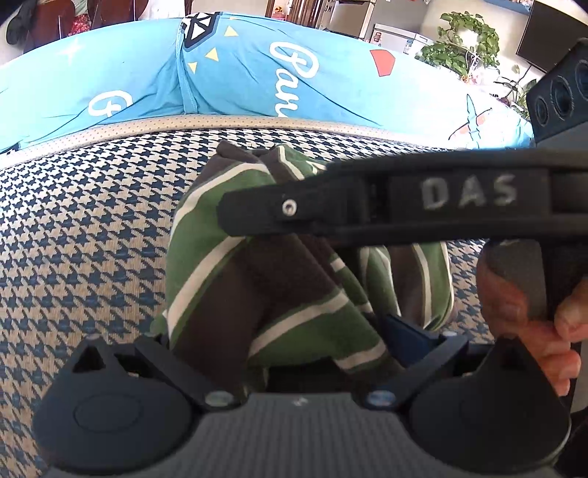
Operator: If I'm looking through this camera, how far away is the striped garment at pixel (279, 279)? No need to be exact. Spell it out.
Robot: eleven centimetres
Operator: What distance separates the houndstooth cushion at pixel (92, 228) from the camera? No need to be exact. Spell it out.
Robot: twenty-one centimetres
Operator: From the houndstooth cushion at pixel (92, 228), how far is the surface at (197, 35)? No need to be exact. Spell it out.
Robot: thirty-one centimetres
Operator: Work out how far the surface at (235, 70) is from the camera's viewpoint. No need to be exact. Spell it out.
Robot: thirty-three centimetres
Operator: What is the distance between the camera and the surface at (146, 293)? No need to be exact. Spell it out.
Robot: nineteen centimetres
